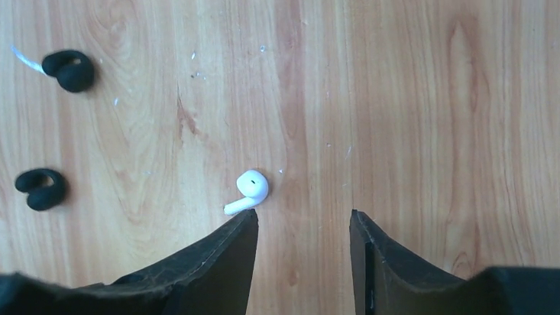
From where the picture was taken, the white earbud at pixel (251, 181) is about 18.6 cm away.
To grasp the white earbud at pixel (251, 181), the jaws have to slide left.
